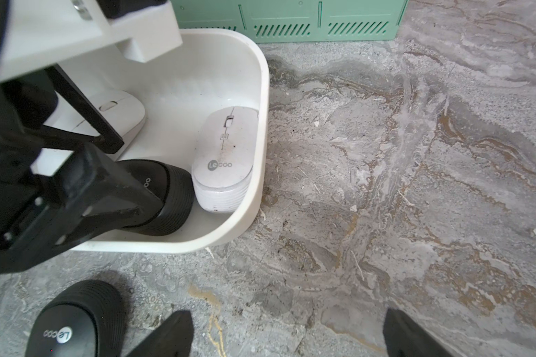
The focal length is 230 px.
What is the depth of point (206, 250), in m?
0.203
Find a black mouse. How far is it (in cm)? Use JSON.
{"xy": [75, 338], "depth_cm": 16.2}
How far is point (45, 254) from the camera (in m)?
0.120
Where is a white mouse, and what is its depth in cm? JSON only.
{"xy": [222, 167], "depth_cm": 18.7}
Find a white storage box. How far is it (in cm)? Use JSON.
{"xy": [210, 75], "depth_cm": 22.4}
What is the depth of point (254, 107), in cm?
24.0
